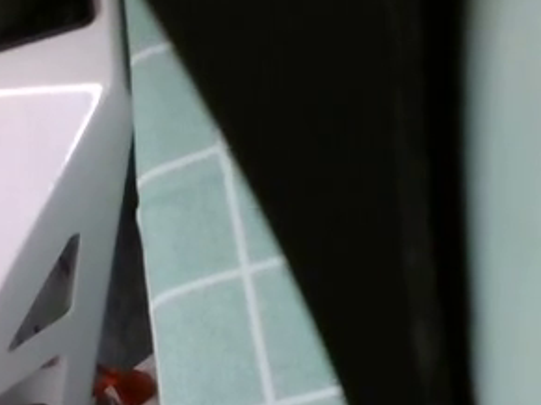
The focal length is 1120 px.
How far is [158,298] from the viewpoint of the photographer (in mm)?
370

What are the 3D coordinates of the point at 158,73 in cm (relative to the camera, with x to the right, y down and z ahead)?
(-4.0, -4.6, 40.8)

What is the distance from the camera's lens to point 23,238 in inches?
16.59

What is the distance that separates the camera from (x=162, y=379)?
1.171 ft

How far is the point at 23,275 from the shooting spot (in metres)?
0.433

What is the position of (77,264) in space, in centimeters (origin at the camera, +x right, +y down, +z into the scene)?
(-7.7, 2.5, 45.0)

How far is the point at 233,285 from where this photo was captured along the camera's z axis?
36.2 centimetres

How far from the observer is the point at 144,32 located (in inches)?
16.45

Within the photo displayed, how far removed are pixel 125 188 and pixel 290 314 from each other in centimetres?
15.5

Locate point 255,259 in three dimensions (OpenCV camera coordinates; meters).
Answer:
(-0.005, 0.018, 0.363)

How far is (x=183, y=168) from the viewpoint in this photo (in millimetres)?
387

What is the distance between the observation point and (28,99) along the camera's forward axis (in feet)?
1.377

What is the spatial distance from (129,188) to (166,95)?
87 millimetres

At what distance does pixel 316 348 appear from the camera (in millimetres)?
343
